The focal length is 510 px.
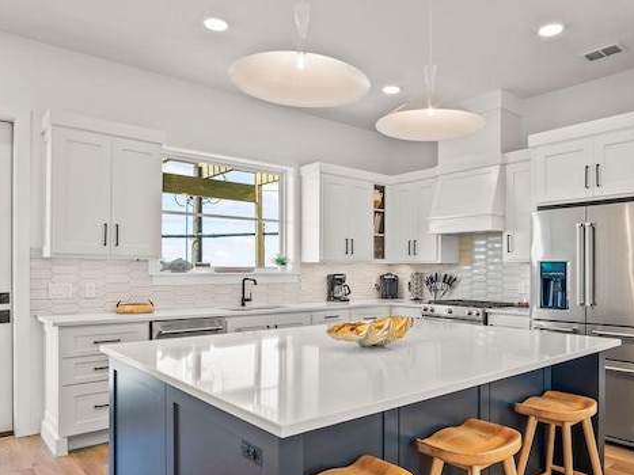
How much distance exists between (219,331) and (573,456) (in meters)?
2.71

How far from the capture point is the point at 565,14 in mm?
3420

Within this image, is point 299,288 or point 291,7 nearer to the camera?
point 291,7

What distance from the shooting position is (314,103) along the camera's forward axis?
7.76 feet

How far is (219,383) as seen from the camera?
5.51 ft

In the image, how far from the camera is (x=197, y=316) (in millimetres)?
4062

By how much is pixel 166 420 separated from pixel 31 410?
2601mm

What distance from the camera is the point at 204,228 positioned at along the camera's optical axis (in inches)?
196

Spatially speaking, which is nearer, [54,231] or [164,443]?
[164,443]

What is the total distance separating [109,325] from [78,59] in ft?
7.13

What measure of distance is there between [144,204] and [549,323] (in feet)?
11.1

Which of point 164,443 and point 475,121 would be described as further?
point 475,121

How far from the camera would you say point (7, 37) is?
4.04m

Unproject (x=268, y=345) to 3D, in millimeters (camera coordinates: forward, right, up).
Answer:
(2475, -233, -524)

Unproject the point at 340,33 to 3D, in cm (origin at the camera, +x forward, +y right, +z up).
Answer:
(383, 18, 150)

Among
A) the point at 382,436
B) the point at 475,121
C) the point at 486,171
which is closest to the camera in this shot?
the point at 382,436

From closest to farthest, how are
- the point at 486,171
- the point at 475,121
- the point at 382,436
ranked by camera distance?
the point at 382,436, the point at 475,121, the point at 486,171

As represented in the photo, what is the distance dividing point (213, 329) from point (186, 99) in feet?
7.05

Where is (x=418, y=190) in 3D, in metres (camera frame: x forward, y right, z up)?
(5.67, 1.15, 0.52)

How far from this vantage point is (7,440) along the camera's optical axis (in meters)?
3.85

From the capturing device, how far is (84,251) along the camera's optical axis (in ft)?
13.0

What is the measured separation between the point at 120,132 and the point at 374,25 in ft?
6.87

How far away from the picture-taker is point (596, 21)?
11.5ft
